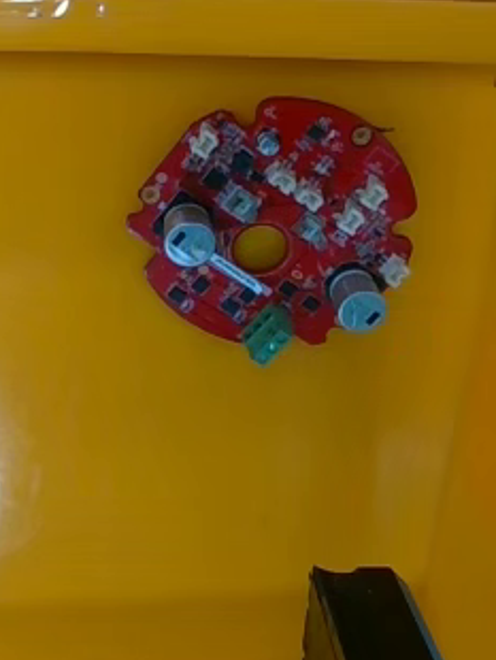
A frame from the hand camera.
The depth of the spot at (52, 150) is 25.9 centimeters.
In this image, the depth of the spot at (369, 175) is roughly 27.2 centimeters.
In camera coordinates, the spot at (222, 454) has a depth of 33.0 centimeters.
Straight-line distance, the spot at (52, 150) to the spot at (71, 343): 7.1 centimeters.
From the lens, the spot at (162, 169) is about 26.2 centimeters away.
